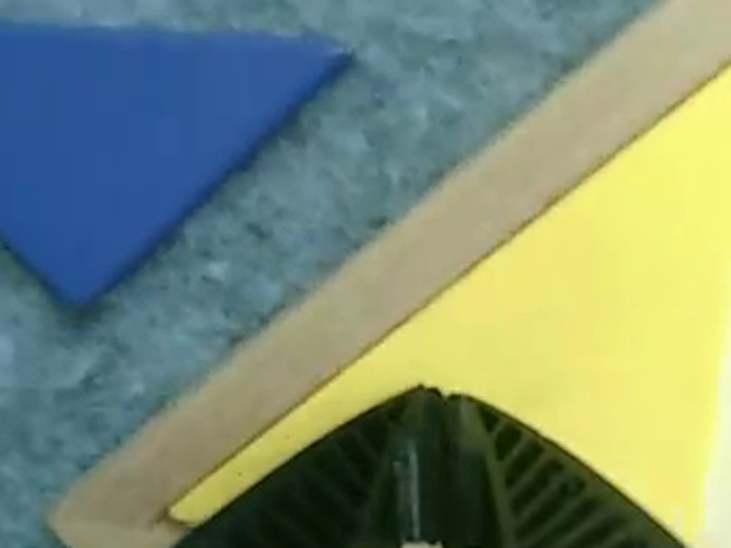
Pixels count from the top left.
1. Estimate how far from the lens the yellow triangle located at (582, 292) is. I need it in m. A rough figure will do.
Roughly 0.12m from the viewpoint.
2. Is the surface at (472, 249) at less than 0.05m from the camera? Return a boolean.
false
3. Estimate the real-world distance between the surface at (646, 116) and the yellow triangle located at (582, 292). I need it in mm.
Best guess: 23mm.
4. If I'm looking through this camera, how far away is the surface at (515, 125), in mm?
I'd say 113mm.
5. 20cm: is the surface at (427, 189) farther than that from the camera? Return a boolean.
false
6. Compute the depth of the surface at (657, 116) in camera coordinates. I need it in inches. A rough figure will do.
Roughly 4in.
